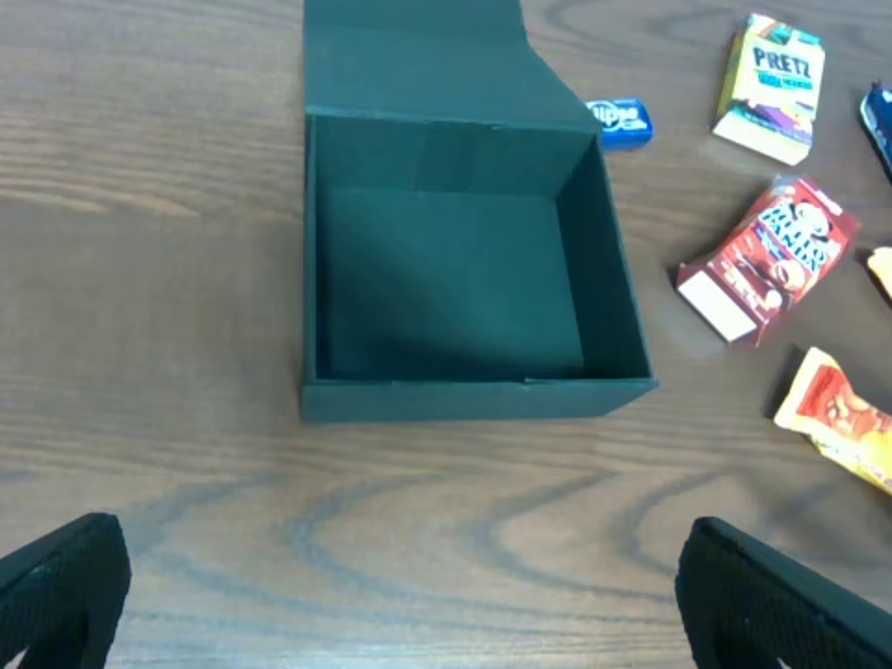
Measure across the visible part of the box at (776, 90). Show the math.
True size ≈ 8.2 cm
Edge pixels: (725, 78), (819, 100)
Size in the image = √((819 − 725)² + (100 − 78)²) = 97 px
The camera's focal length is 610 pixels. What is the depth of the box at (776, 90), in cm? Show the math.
Distance from the camera = focal length × true size ÷ size in the image = 610 × 8.2 ÷ 97 = 51.6 cm
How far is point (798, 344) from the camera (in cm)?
46.3
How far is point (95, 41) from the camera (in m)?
0.472
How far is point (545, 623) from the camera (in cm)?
36.0
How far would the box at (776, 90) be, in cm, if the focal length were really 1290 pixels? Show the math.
Distance from the camera = focal length × true size ÷ size in the image = 1290 × 8.2 ÷ 97 = 109.1 cm
